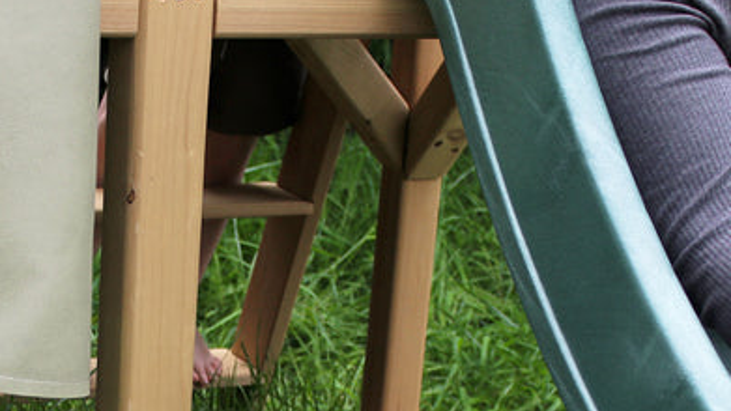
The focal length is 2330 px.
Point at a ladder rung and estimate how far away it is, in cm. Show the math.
Location: (242, 202)
Edges: (96, 200), (313, 204)
Size in the image = sqrt((313 - 96)^2 + (204 - 200)^2) = 217 px
Real size ≈ 29.7 cm
Depth = focal length * real size / size in the image = 2330 * 29.7 / 217 = 318.9 cm
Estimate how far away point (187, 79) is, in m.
2.046
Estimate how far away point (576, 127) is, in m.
2.095
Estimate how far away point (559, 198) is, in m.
2.107
